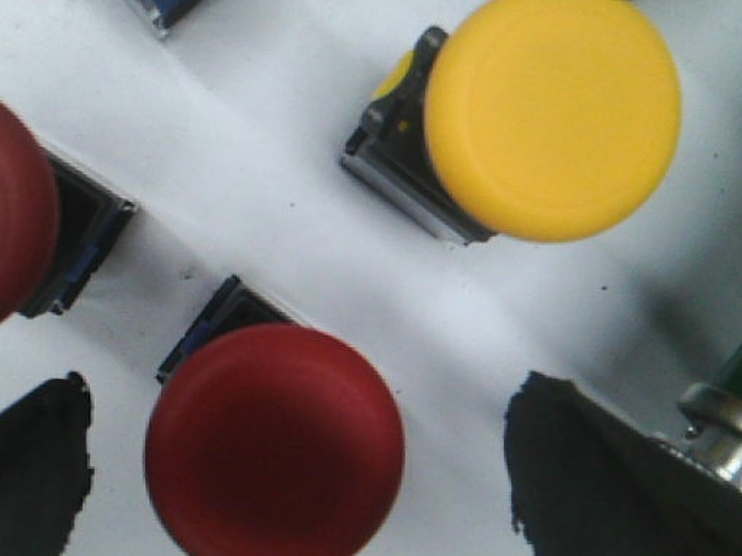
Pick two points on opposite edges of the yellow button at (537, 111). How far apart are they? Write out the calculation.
Actual size ≈ 3.8 cm
Opposite edges: (426, 111), (680, 111)
Size in pixels = 680 - 426 = 254 px
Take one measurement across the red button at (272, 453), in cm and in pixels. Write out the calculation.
Actual size ≈ 3.8 cm
Opposite edges: (155, 414), (396, 495)
Size in pixels = √((396 - 155)² + (495 - 414)²) = 254 px
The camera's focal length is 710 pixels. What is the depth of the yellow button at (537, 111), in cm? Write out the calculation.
Depth = focal length × actual size / size in pixels = 710 × 3.8 / 254 = 10.6 cm
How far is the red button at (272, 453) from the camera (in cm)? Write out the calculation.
Depth = focal length × actual size / size in pixels = 710 × 3.8 / 254 = 10.6 cm
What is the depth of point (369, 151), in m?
0.146
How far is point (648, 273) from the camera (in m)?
0.186
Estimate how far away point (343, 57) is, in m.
0.176
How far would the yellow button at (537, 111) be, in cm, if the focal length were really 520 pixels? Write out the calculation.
Depth = focal length × actual size / size in pixels = 520 × 3.8 / 254 = 7.8 cm
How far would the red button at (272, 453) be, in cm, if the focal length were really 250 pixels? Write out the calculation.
Depth = focal length × actual size / size in pixels = 250 × 3.8 / 254 = 3.7 cm
